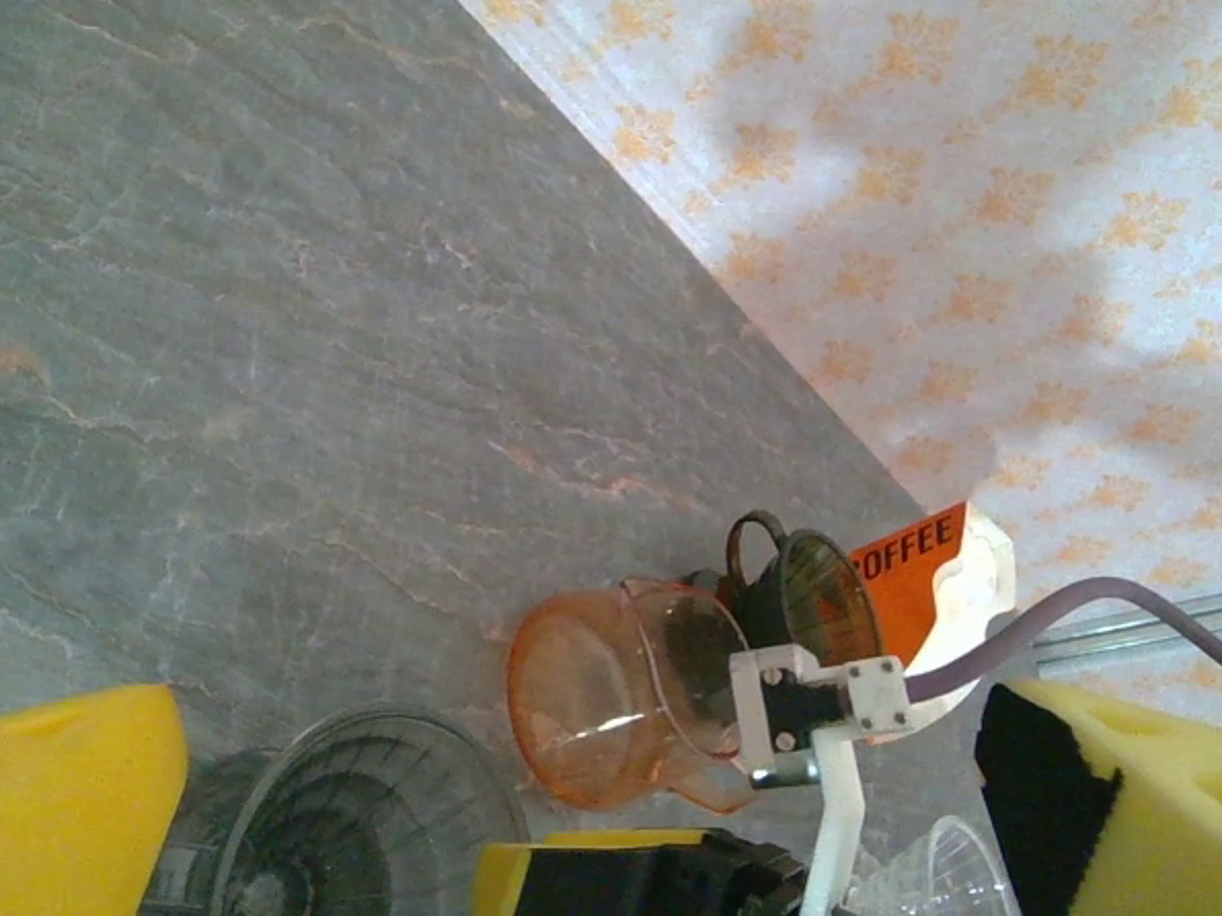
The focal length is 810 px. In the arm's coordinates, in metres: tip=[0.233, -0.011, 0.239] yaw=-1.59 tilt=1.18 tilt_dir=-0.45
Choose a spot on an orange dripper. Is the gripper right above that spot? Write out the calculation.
Orange dripper: at (619, 695)
Going straight down, the gripper lands at: (20, 839)
Gap right in the picture ≈ 0.253 m
Gap up in the picture ≈ 0.080 m
Picture right, in the arm's axes = (cos(yaw), sin(yaw)) = (cos(-1.59), sin(-1.59)) = (-0.019, -1.000)
Picture up, in the arm's axes = (-sin(yaw), cos(yaw)) = (1.000, -0.019)
Move = gap right × picture right + gap up × picture up = 0.253 × (-0.019, -1.000) + 0.080 × (1.000, -0.019) = (0.075, -0.255) m
Goal = tip + move = (0.233, -0.011) + (0.075, -0.255) = (0.308, -0.266) m
Length of the move = √(0.075² + (-0.255)²) = 0.266 m
Lined up (within 0.02 m)? 0.266 ≥ 0.02, so no
